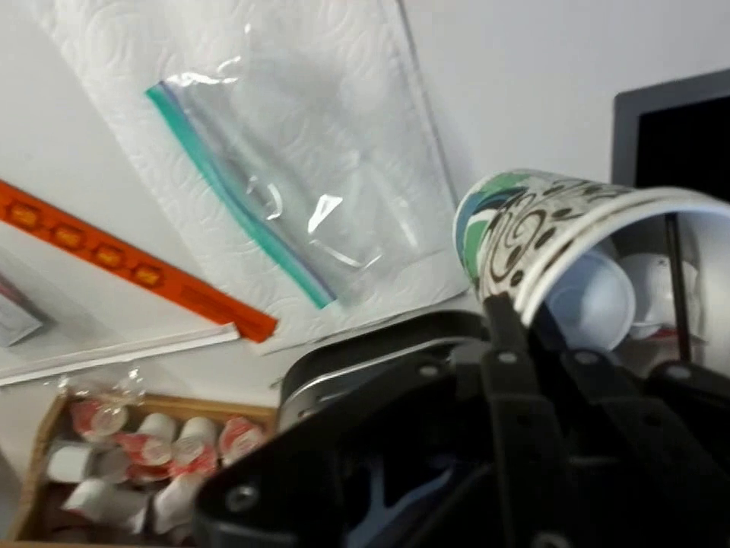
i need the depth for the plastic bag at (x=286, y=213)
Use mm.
around 384 mm
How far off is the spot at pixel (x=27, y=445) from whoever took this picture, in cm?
around 50.0 cm
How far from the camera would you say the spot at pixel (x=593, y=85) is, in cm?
around 34.8 cm
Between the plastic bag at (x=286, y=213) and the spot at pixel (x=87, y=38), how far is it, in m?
around 0.147 m
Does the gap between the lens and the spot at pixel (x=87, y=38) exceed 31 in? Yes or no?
no
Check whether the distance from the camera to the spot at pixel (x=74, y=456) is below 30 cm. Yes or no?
no
